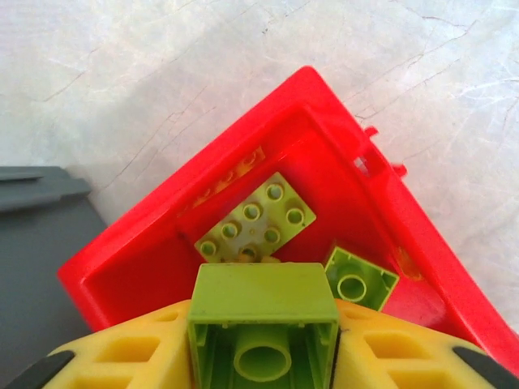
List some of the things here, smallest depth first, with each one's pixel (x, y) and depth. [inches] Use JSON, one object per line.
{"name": "red plastic bin", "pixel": [147, 261], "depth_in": 5.9}
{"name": "dark gray plastic bin", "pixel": [47, 215], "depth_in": 6.4}

